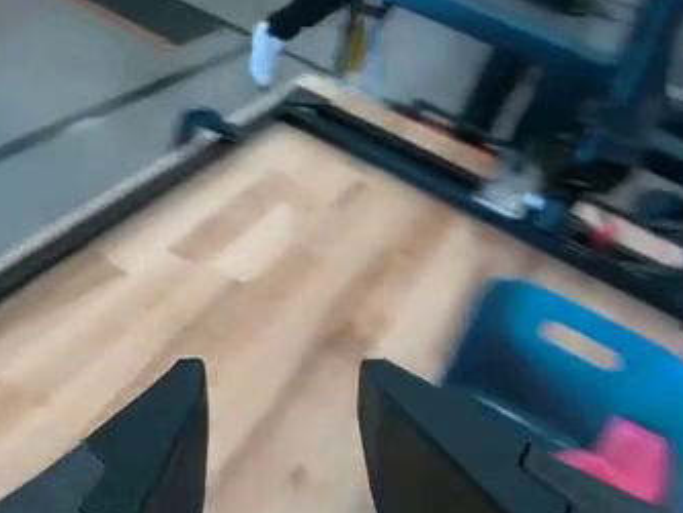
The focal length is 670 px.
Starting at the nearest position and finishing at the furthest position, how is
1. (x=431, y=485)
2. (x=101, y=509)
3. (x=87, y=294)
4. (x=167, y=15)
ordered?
(x=101, y=509) < (x=431, y=485) < (x=87, y=294) < (x=167, y=15)

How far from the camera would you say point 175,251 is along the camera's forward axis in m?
0.637

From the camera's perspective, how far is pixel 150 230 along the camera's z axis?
646 mm

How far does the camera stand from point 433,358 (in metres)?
0.642

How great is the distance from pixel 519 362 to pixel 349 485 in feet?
0.620

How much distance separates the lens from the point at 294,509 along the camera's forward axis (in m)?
0.470

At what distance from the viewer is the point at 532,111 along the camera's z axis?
45.59 inches

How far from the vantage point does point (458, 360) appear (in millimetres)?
583

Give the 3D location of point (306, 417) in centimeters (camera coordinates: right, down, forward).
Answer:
(-2.9, 13.0, 53.7)

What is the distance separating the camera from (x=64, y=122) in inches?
90.59

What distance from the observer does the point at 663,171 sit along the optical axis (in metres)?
1.104

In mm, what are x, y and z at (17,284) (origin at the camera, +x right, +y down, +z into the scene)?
(-274, 23, 527)

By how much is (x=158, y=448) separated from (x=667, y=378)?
0.558 meters

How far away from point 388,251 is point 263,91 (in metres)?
2.369

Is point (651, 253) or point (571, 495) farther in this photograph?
point (651, 253)

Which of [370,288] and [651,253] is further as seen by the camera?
[651,253]

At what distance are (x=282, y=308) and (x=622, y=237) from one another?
1.685 feet

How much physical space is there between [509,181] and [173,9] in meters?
2.931

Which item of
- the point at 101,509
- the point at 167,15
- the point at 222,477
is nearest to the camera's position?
the point at 101,509

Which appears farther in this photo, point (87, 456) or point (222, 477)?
point (222, 477)

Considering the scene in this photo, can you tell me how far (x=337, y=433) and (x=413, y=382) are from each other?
1.489 feet

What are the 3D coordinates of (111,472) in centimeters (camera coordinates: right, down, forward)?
(-2.3, 2.2, 6.4)

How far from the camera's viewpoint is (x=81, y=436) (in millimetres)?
452
